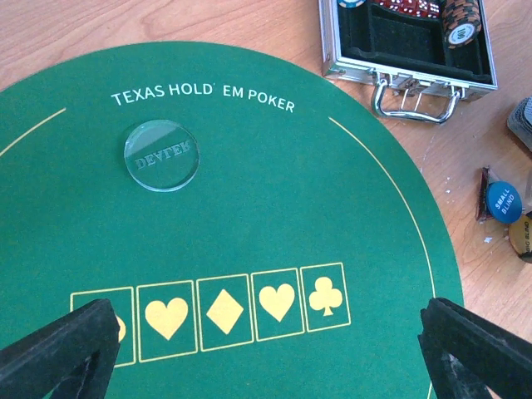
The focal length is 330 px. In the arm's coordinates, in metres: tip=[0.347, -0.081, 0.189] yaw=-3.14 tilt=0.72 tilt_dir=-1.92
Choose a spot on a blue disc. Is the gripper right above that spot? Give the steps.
Blue disc: pixel (504, 205)
Going straight down, the gripper lands at: (204, 294)
Gap right in the image ~ 0.324 m
Gap up in the image ~ 0.089 m
Image right, in the arm's axes = (cos(yaw), sin(yaw)) = (cos(-3.14), sin(-3.14)) = (-1.000, -0.002)
Image up, in the arm's axes = (-sin(yaw), cos(yaw)) = (0.002, -1.000)
Move = gap right * image right + gap up * image up = 0.324 * (-1.000, -0.002) + 0.089 * (0.002, -1.000) = (-0.324, -0.090) m
Goal = tip + move = (0.347, -0.081) + (-0.324, -0.090) = (0.023, -0.171) m
Length of the move = sqrt((-0.324)**2 + (-0.090)**2) = 0.336 m
Lined up (within 0.02 m)? 0.336 >= 0.02, so no
